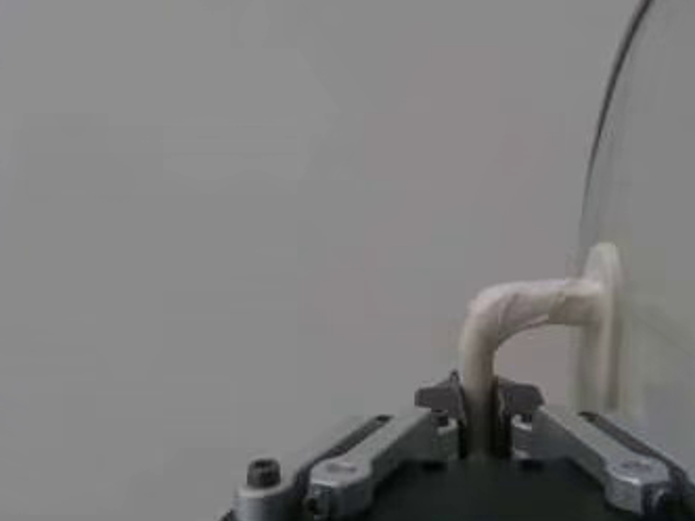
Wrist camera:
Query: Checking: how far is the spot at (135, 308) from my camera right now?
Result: 60.6 cm
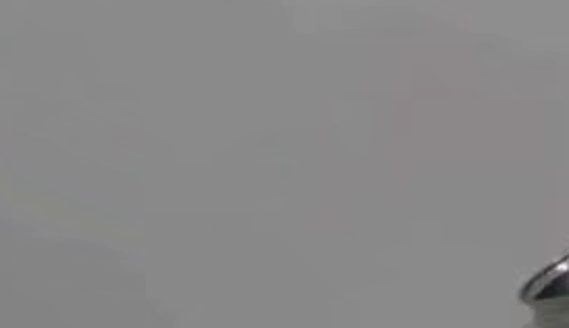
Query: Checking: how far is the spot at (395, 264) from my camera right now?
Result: 74.3 cm
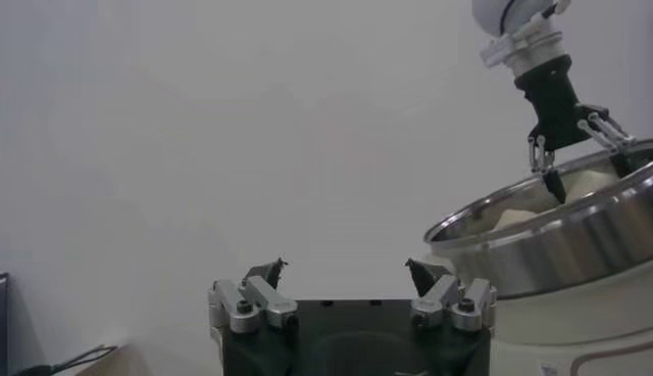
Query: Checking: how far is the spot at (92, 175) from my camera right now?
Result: 72.4 cm
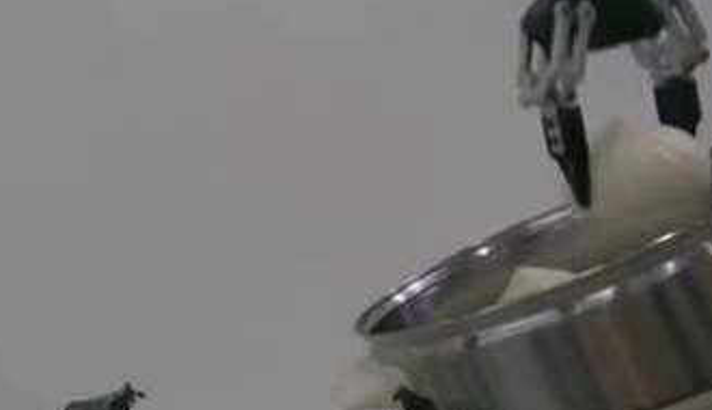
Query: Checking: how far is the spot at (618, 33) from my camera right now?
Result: 41.3 cm
